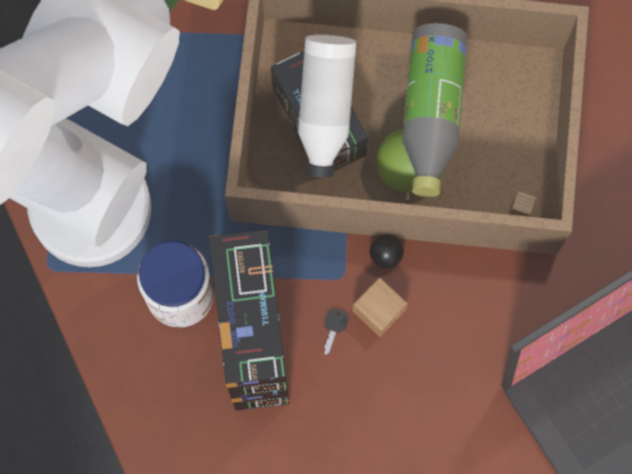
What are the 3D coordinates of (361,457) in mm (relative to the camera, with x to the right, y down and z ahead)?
(52, 249, 1996)

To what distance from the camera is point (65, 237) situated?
6.613ft

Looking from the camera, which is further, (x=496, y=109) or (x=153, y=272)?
(x=496, y=109)

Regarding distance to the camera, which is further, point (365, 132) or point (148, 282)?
point (365, 132)

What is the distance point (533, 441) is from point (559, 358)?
9.8 cm

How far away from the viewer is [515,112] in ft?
6.828

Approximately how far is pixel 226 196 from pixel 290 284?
0.519 feet

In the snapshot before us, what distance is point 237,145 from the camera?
76.82 inches

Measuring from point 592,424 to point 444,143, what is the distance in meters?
0.360

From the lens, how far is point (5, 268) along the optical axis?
2.798 meters

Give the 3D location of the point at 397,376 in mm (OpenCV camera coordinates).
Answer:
(93, 159, 2017)

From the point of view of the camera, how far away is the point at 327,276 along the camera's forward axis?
2.041 metres

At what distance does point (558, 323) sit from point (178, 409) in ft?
1.504

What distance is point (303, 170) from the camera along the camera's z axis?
2.066m

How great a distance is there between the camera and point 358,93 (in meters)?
2.086

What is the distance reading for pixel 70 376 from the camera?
2.760 m
